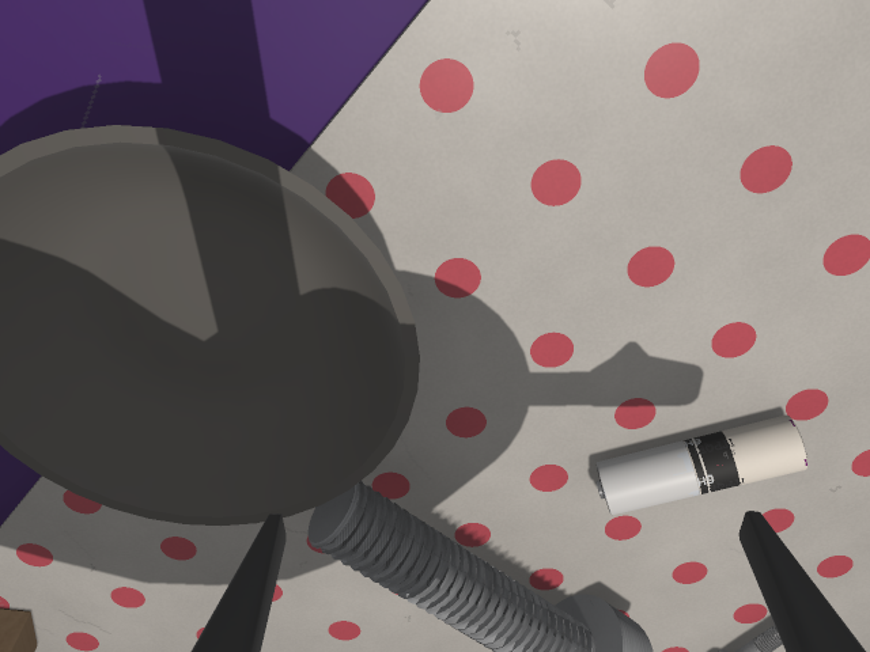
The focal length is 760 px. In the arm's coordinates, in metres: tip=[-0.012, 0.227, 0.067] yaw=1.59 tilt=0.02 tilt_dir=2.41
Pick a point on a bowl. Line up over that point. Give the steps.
Bowl: at (192, 329)
Spot straight below the gripper: (490, 333)
Error right in the picture: about -0.070 m
Error up in the picture: about 0.006 m
Picture right, in the arm's axes = (cos(yaw), sin(yaw)) = (cos(1.59), sin(1.59)) = (-0.019, 1.000)
Picture up, in the arm's axes = (-sin(yaw), cos(yaw)) = (-1.000, -0.019)
Move = error right * picture right + error up * picture up = -0.070 * (-0.019, 1.000) + 0.006 * (-1.000, -0.019) = (-0.005, -0.070) m
Target = tip + move = (-0.012, 0.227) + (-0.005, -0.070) = (-0.017, 0.157) m
Length of the move = sqrt((-0.005)^2 + (-0.070)^2) = 0.070 m
Lined up before the move (within 0.02 m)? 0.070 >= 0.02, so no
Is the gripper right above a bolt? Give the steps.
Bolt: at (462, 582)
Spot straight below the gripper: (490, 333)
Error right in the picture: about -0.008 m
Error up in the picture: about -0.061 m
Picture right, in the arm's axes = (cos(yaw), sin(yaw)) = (cos(1.59), sin(1.59)) = (-0.019, 1.000)
Picture up, in the arm's axes = (-sin(yaw), cos(yaw)) = (-1.000, -0.019)
Move = error right * picture right + error up * picture up = -0.008 * (-0.019, 1.000) + (-0.061) * (-1.000, -0.019) = (0.061, -0.007) m
Target = tip + move = (-0.012, 0.227) + (0.061, -0.007) = (0.049, 0.220) m
Length of the move = sqrt(0.061^2 + (-0.007)^2) = 0.061 m
Lined up (within 0.02 m)? 0.061 >= 0.02, so no
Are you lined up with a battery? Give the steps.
Battery: at (702, 465)
Spot straight below the gripper: (490, 333)
Error right in the picture: about 0.052 m
Error up in the picture: about -0.033 m
Picture right, in the arm's axes = (cos(yaw), sin(yaw)) = (cos(1.59), sin(1.59)) = (-0.019, 1.000)
Picture up, in the arm's axes = (-sin(yaw), cos(yaw)) = (-1.000, -0.019)
Move = error right * picture right + error up * picture up = 0.052 * (-0.019, 1.000) + (-0.033) * (-1.000, -0.019) = (0.032, 0.053) m
Target = tip + move = (-0.012, 0.227) + (0.032, 0.053) = (0.020, 0.280) m
Length of the move = sqrt(0.032^2 + 0.053^2) = 0.062 m
Lined up (within 0.02 m)? 0.062 >= 0.02, so no
